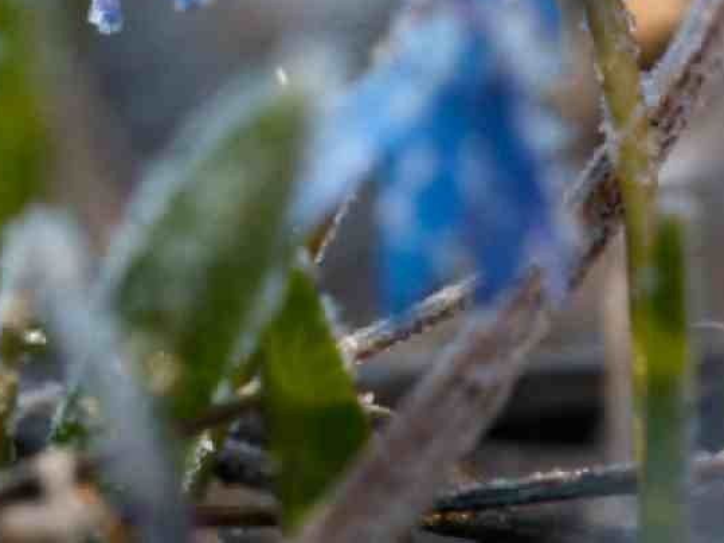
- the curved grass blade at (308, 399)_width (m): 0.004
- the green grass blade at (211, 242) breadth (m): 0.007
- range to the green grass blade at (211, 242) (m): 0.125
